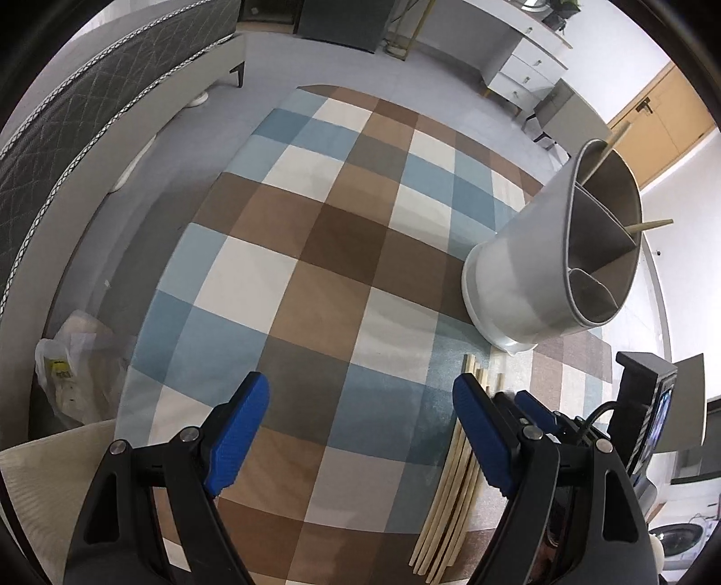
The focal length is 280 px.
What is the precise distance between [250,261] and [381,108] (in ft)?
0.953

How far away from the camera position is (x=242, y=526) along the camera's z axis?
0.458 feet

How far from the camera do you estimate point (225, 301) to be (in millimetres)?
189

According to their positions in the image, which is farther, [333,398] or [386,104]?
[386,104]

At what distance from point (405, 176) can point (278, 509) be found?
330 millimetres

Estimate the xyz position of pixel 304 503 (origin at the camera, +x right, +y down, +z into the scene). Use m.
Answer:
(-0.039, 0.140, 0.158)

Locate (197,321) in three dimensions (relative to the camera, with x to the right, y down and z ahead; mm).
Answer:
(-118, 10, 178)

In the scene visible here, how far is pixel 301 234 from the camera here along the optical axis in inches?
8.72

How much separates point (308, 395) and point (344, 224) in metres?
0.144

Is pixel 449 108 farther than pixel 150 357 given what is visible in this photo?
Yes

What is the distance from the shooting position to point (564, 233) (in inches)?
5.00

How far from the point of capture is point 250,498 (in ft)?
0.491

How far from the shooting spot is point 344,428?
0.184 m

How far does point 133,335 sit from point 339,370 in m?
0.520

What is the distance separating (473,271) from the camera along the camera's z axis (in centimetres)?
22.4

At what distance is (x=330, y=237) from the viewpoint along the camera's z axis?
0.748 feet
